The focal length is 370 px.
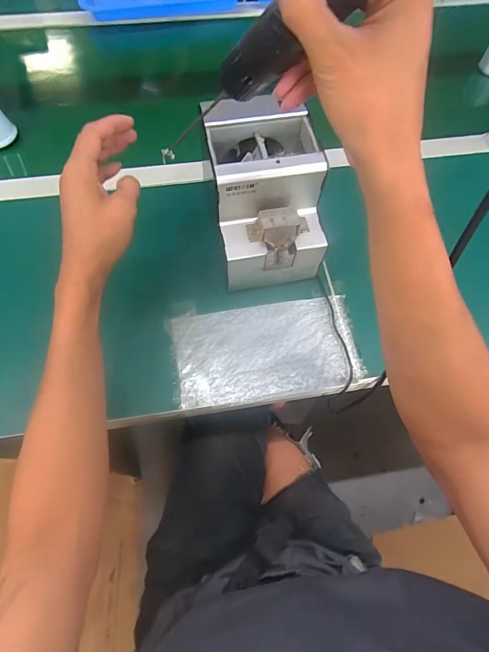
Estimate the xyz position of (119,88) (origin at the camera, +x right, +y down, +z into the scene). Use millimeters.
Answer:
(-350, -666, 1044)

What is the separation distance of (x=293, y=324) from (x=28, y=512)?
0.335m

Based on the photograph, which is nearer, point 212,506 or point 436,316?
point 436,316

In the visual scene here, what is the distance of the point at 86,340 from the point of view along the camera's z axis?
1.136 ft

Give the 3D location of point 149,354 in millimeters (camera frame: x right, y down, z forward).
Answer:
(-133, 39, 519)

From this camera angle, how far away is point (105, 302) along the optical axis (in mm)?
489

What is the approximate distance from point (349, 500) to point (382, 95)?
3.777ft

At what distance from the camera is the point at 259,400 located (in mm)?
438

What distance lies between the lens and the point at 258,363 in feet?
1.497

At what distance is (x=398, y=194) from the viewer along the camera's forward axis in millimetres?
243

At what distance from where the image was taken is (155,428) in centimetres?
110.5

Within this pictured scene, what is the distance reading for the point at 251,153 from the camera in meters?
0.450

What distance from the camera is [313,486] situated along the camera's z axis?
57.6 cm

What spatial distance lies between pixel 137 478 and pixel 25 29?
3.736 feet

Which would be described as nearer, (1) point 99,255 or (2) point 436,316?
(2) point 436,316

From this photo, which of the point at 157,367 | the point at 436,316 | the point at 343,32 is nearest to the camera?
the point at 343,32

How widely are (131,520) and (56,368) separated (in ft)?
2.354

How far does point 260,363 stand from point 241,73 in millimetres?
296

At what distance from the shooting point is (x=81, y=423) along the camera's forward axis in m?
0.336

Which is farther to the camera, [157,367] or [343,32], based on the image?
[157,367]

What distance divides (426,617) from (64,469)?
305 millimetres

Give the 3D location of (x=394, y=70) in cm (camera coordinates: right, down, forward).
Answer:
(8.5, -14.5, 21.1)

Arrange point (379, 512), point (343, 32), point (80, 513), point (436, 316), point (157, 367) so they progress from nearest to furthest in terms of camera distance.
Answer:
point (343, 32) < point (436, 316) < point (80, 513) < point (157, 367) < point (379, 512)
